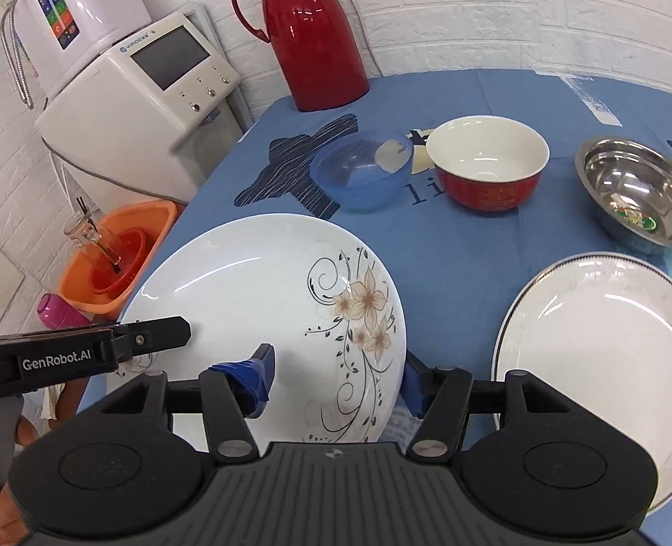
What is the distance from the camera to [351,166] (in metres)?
0.36

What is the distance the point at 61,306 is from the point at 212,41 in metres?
0.59

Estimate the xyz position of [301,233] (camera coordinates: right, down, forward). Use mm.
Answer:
(-18, -21, 177)

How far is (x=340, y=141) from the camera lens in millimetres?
339

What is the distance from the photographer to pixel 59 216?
0.67m

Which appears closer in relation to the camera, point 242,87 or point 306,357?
point 306,357

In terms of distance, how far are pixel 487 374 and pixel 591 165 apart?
21.5cm

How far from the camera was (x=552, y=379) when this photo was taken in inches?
6.55

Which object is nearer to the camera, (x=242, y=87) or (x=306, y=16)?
(x=306, y=16)

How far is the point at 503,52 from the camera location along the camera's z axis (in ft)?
1.44

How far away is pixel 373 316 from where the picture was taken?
144mm

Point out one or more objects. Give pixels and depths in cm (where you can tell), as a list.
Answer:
- blue plastic bowl [362, 171]: 36.0 cm
- white flowered plate [265, 301]: 17.7 cm
- steel bowl [639, 195]
- blue cloth [468, 266]: 24.5 cm
- red bowl [487, 167]: 29.2 cm
- orange basin [159, 216]: 64.4 cm

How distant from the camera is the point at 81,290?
24.01 inches

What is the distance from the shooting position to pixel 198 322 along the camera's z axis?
175 mm

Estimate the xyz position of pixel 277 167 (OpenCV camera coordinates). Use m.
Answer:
(-0.078, -0.139, 0.419)

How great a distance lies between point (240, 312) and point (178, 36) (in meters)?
0.61

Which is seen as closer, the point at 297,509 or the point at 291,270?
the point at 297,509

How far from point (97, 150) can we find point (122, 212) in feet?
0.59
